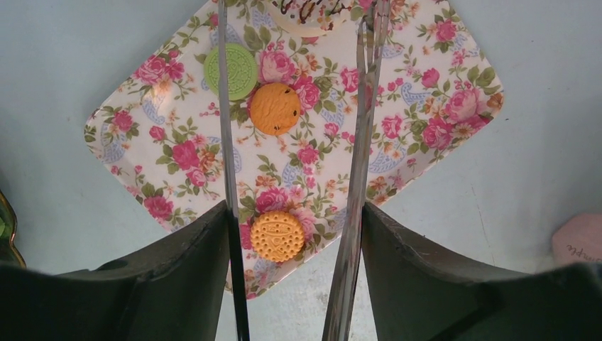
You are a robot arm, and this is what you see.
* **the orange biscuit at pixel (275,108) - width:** 0.04 metres
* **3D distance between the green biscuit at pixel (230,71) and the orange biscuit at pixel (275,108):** 0.05 metres
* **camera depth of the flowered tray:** 0.27 metres
